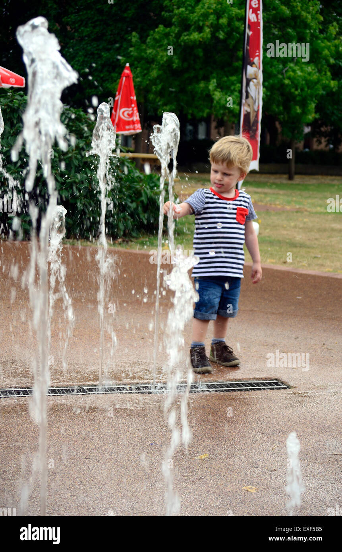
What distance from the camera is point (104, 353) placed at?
4785mm

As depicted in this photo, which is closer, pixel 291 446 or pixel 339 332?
pixel 291 446

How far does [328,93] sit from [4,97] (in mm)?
25380

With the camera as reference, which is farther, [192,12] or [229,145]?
[192,12]

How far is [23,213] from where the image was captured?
9.20 metres

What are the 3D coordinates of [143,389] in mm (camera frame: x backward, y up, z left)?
(-4023, -657, 156)

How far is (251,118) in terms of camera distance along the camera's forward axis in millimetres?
8953

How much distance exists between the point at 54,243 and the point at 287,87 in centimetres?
1992

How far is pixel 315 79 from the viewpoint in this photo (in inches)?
1042

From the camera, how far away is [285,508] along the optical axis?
8.77 ft

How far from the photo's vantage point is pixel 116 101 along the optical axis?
1497cm

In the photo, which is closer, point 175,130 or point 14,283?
point 175,130

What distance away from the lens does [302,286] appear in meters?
7.20

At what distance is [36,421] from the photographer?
11.4 ft

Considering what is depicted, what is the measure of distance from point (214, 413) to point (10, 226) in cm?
606

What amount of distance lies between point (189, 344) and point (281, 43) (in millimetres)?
24002

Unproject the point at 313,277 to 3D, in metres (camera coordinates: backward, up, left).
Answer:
(-7.58, -0.02, -1.55)

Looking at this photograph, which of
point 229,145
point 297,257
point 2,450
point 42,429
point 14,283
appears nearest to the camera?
point 42,429

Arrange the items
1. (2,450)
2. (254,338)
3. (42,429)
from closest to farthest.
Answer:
1. (42,429)
2. (2,450)
3. (254,338)

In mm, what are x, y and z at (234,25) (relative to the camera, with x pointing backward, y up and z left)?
(-24688, 8872, -2251)

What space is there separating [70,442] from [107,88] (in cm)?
2531

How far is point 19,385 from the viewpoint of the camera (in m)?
4.02
